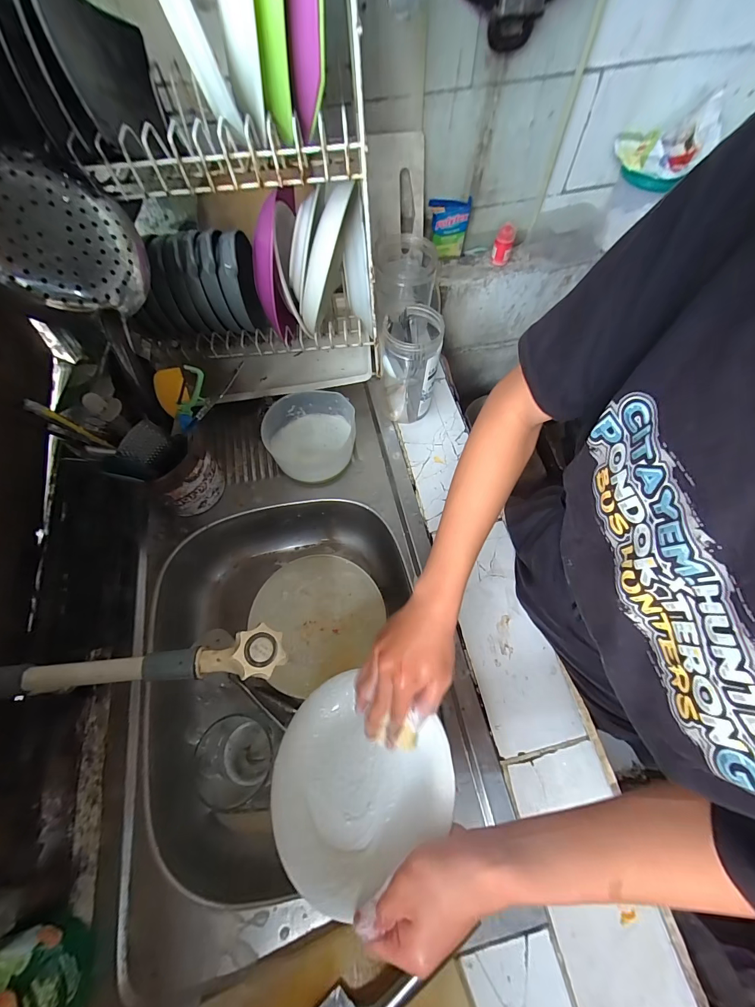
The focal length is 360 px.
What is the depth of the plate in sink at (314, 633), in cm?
60.2
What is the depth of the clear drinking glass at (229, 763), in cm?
50.7
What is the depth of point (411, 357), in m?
0.554
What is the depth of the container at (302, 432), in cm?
60.8
